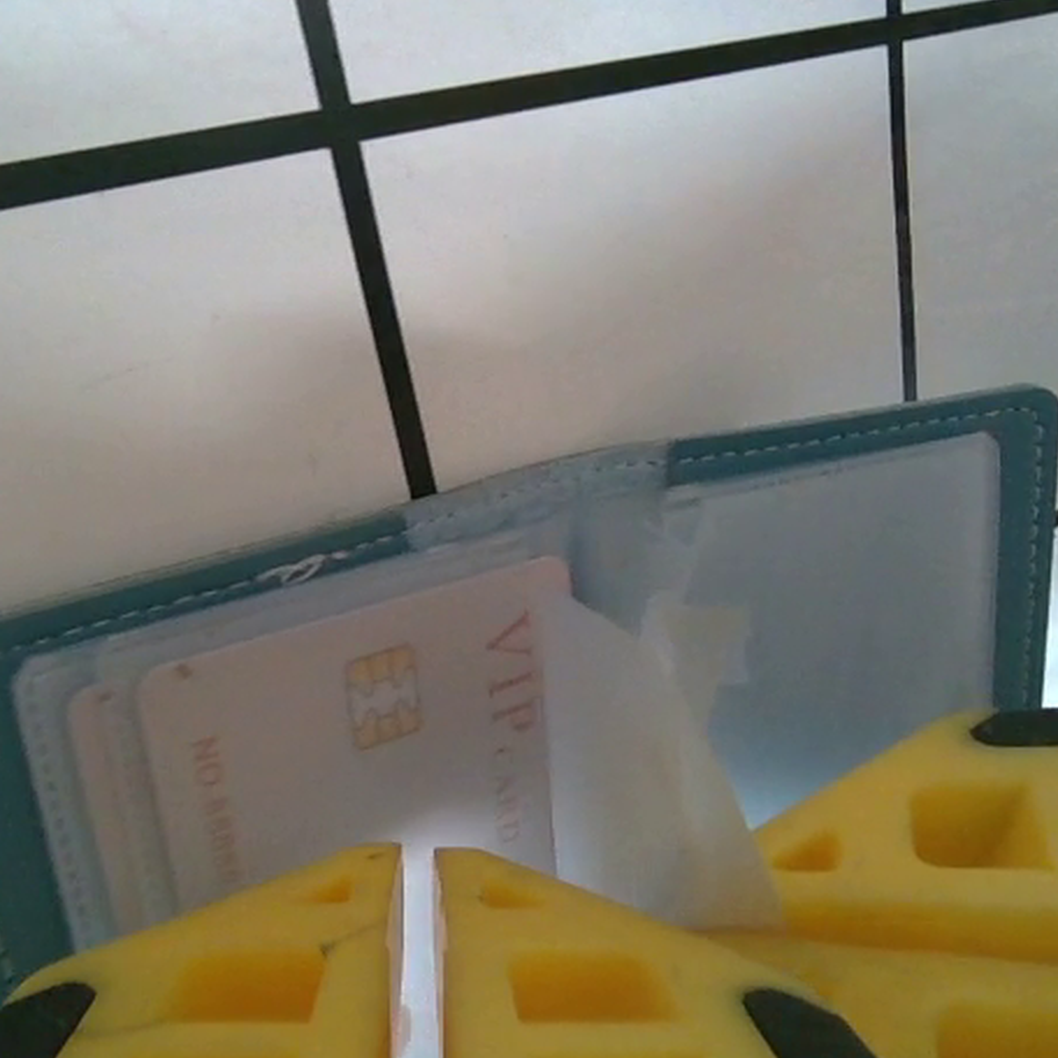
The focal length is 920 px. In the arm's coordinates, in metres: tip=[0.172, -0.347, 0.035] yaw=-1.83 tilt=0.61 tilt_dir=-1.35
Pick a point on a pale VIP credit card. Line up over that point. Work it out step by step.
Pale VIP credit card: at (381, 722)
Spot straight below the gripper: (332, 813)
Offset right in the image ≈ 0.007 m
Offset up in the image ≈ 0.009 m
Image right, in the arm's axes = (cos(yaw), sin(yaw)) = (cos(-1.83), sin(-1.83)) = (-0.256, -0.967)
Image up, in the arm's axes = (-sin(yaw), cos(yaw)) = (0.967, -0.256)
Move = offset right × image right + offset up × image up = 0.007 × (-0.256, -0.967) + 0.009 × (0.967, -0.256) = (0.007, -0.009) m
Target = tip + move = (0.172, -0.347) + (0.007, -0.009) = (0.179, -0.356) m
Length of the move = √(0.007² + (-0.009)²) = 0.011 m
Lined up to begin with (within 0.02 m)? 0.011 < 0.02, so yes
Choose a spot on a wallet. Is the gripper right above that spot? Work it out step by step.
Wallet: at (77, 683)
Spot straight below the gripper: (332, 813)
Offset right in the image ≈ -0.028 m
Offset up in the image ≈ 0.020 m
Image right, in the arm's axes = (cos(yaw), sin(yaw)) = (cos(-1.83), sin(-1.83)) = (-0.256, -0.967)
Image up, in the arm's axes = (-sin(yaw), cos(yaw)) = (0.967, -0.256)
Move = offset right × image right + offset up × image up = -0.028 × (-0.256, -0.967) + 0.020 × (0.967, -0.256) = (0.027, 0.022) m
Target = tip + move = (0.172, -0.347) + (0.027, 0.022) = (0.199, -0.325) m
Length of the move = √(0.027² + 0.022²) = 0.035 m
Lined up (within 0.02 m)? 0.035 ≥ 0.02, so no
